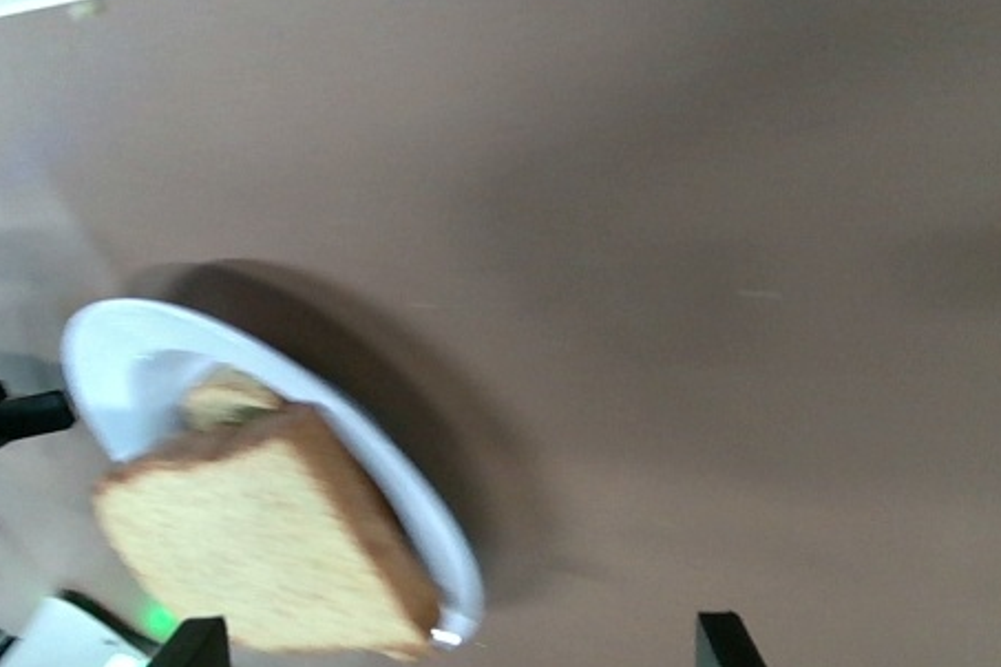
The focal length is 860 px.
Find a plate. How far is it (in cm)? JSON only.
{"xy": [131, 352], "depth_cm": 37.4}
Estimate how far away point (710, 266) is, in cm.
23.5
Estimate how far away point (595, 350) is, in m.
0.277
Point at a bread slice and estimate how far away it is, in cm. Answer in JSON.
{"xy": [255, 522], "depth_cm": 34.6}
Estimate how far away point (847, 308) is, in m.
0.223
